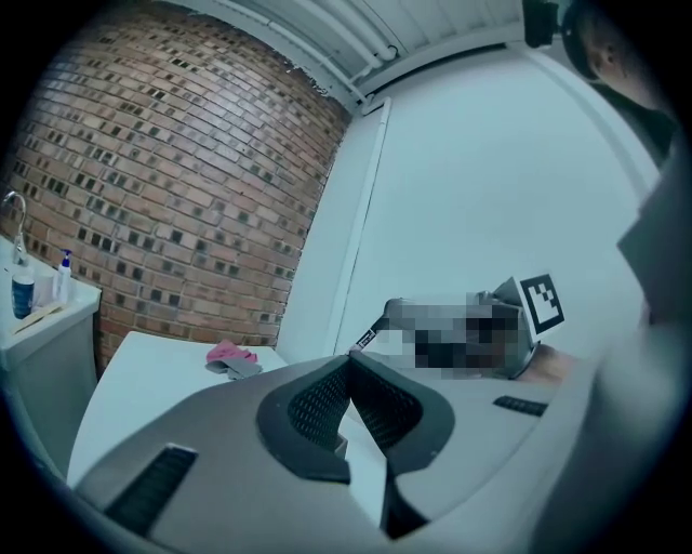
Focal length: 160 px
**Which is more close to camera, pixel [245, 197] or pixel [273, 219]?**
Pixel [245, 197]

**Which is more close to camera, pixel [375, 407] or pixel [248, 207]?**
Pixel [375, 407]

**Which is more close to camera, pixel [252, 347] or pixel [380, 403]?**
Pixel [380, 403]

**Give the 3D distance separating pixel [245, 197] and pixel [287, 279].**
45.0cm

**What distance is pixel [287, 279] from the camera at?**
82.7cm

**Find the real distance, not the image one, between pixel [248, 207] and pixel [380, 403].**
83.8cm

